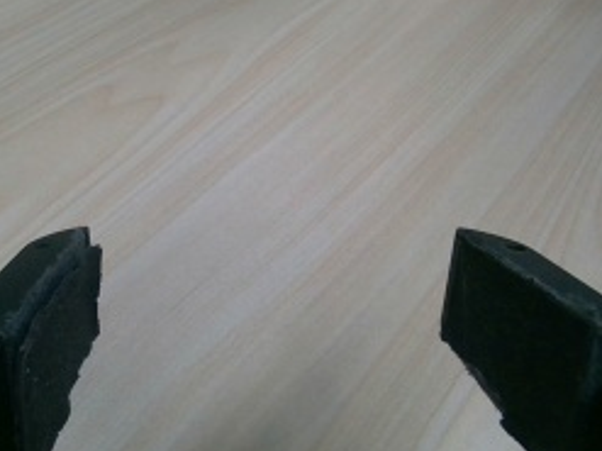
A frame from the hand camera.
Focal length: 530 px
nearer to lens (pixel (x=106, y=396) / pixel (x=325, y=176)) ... pixel (x=106, y=396)
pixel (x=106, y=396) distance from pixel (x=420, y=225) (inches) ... 4.8
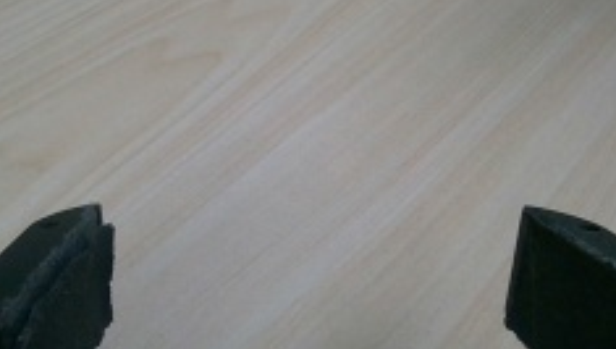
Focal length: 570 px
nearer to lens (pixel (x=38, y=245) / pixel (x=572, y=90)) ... pixel (x=38, y=245)
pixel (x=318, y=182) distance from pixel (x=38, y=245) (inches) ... 4.9
